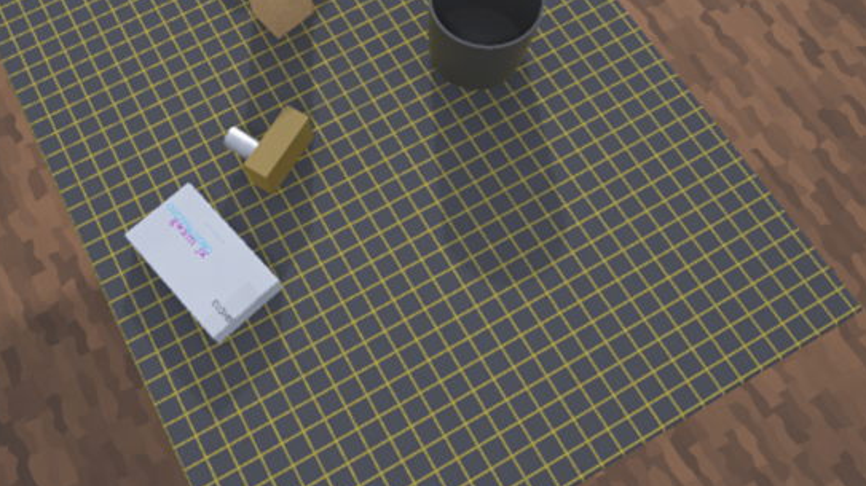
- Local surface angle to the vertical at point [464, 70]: 4 degrees
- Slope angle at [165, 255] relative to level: 0 degrees
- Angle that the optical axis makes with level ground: 72 degrees
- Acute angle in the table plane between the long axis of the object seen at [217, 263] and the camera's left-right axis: 46 degrees
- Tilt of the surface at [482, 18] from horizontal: 0 degrees
